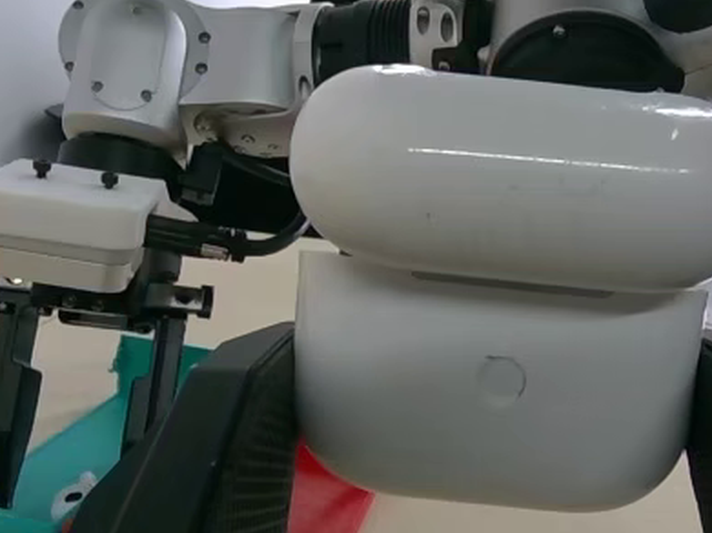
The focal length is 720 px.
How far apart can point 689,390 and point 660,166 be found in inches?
1.14

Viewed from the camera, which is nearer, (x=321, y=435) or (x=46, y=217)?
(x=321, y=435)

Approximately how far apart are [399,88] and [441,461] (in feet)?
0.14

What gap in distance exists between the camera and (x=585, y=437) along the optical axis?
81mm

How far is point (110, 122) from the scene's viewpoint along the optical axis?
28.4 centimetres

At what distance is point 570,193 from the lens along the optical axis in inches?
2.89

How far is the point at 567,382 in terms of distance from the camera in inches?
3.20

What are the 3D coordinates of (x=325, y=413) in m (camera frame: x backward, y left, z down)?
(-0.088, 0.004, 0.018)

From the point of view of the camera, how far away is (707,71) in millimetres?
254

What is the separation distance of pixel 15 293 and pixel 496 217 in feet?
0.78

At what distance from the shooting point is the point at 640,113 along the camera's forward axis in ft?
0.25

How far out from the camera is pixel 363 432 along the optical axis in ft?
0.28

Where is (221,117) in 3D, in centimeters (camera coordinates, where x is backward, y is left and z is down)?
(-29.9, 5.3, -6.0)

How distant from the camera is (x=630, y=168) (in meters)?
0.07

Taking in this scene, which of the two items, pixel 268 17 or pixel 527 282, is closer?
pixel 527 282

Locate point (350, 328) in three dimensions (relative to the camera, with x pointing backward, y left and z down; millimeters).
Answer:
(-86, 0, 7)

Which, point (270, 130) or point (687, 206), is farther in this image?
point (270, 130)

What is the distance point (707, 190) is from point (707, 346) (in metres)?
0.02

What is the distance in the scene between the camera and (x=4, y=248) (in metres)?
0.25

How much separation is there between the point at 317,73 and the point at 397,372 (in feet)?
0.79

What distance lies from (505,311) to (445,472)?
0.069 feet
